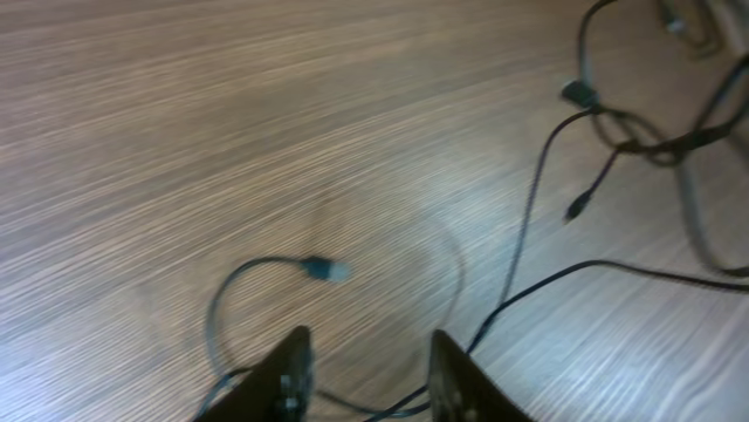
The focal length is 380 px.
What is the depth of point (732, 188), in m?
0.539
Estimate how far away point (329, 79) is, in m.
0.327
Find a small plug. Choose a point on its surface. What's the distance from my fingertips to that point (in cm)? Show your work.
Where the fingertips would meet: at (371, 346), depth ≈ 9.5 cm
Small plug: at (325, 270), depth ≈ 28.1 cm
Ahead = object depth - fingertip depth = 28.1 - 9.5 = 18.6 cm
Right of the fingertips ≈ -3.5 cm
Down from the fingertips ≈ 0.9 cm
Distance = √(ahead² + right² + down²) = √(18.6² + (-3.5)² + 0.9²) = 18.9 cm
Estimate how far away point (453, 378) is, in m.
0.068
